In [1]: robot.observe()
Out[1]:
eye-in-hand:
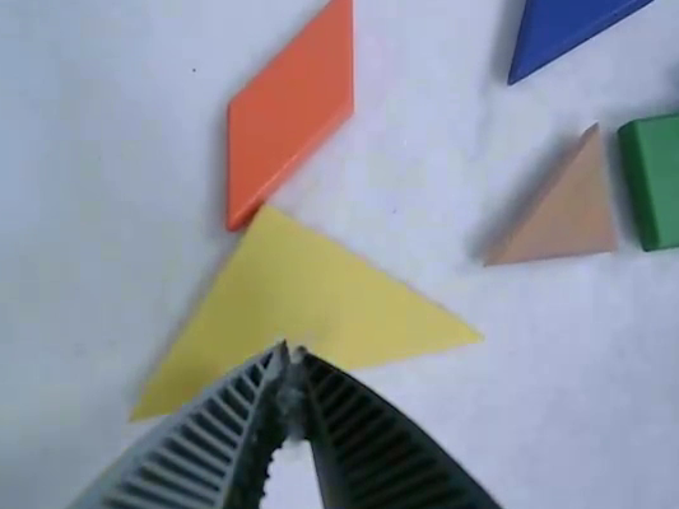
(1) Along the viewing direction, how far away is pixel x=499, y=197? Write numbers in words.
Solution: six inches
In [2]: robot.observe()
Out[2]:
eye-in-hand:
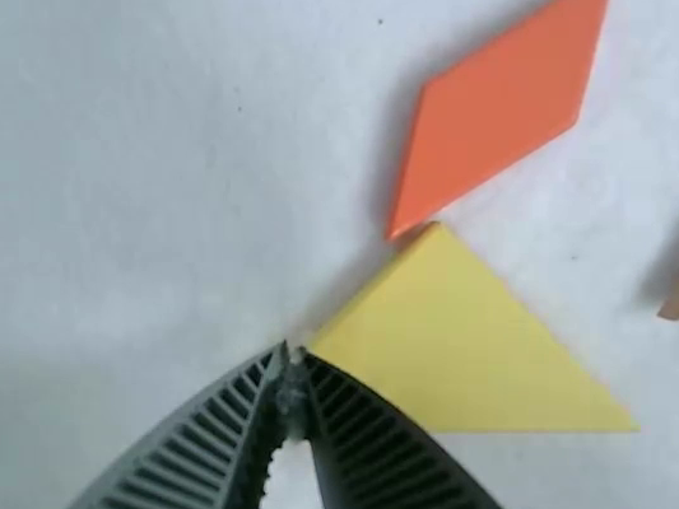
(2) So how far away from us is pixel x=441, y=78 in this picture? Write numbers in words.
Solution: five inches
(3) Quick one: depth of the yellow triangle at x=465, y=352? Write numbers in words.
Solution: five inches
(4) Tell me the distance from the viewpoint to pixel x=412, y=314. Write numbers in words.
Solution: five inches
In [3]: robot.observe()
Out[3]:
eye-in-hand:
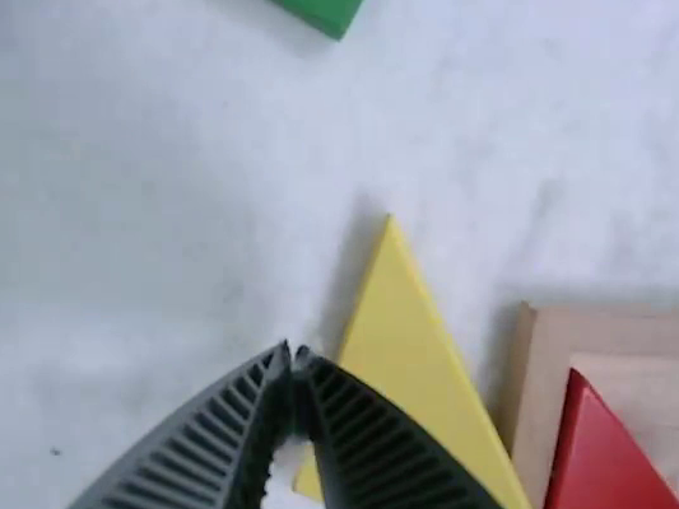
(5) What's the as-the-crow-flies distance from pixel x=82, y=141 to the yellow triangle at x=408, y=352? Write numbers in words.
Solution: four inches
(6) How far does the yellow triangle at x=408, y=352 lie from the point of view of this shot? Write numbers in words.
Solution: six inches
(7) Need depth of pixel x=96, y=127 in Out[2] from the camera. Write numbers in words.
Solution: five inches
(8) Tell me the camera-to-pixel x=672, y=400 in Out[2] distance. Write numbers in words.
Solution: six inches
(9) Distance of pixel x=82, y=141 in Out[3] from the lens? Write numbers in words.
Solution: five inches
